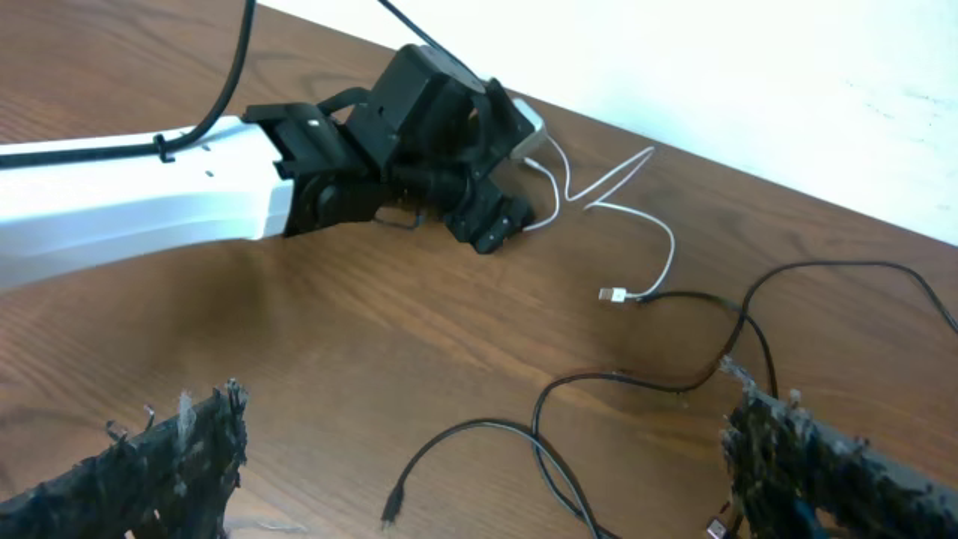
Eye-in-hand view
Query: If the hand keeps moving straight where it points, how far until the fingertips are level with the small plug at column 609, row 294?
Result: 37.6 centimetres
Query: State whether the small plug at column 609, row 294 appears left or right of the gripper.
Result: right
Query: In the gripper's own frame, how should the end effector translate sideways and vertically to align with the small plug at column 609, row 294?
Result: 13.8 centimetres right and 16.3 centimetres down
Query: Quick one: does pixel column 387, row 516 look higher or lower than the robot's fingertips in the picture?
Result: lower
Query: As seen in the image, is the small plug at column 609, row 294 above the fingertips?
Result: yes
